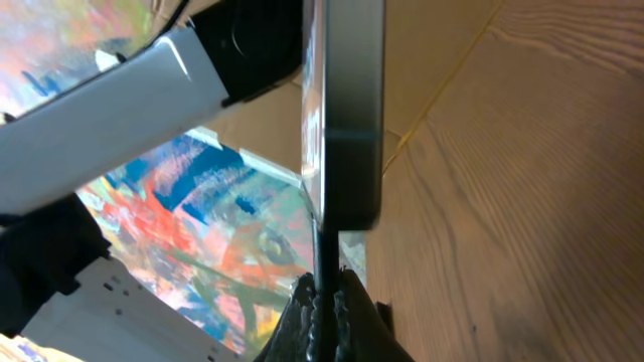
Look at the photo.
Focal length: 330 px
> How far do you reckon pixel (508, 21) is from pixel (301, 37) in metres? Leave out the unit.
0.494
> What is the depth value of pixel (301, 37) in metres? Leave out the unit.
0.194
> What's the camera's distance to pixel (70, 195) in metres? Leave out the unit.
0.269
